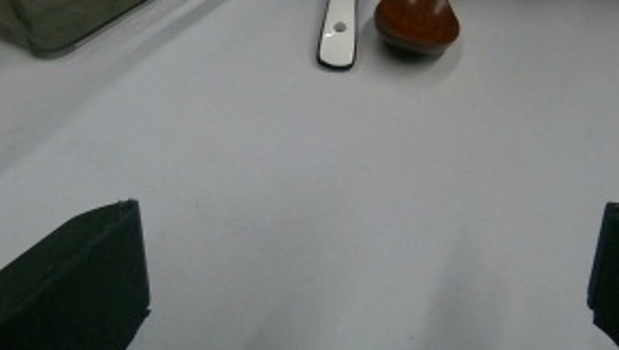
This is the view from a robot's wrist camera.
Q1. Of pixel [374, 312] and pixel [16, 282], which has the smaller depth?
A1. pixel [16, 282]

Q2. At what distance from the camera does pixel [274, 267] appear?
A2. 145 millimeters

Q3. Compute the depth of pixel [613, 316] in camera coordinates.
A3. 75 millimeters

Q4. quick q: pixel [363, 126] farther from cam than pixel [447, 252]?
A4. yes

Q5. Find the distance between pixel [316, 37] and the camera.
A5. 230 millimeters

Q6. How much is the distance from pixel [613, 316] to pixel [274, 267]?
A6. 94 millimeters

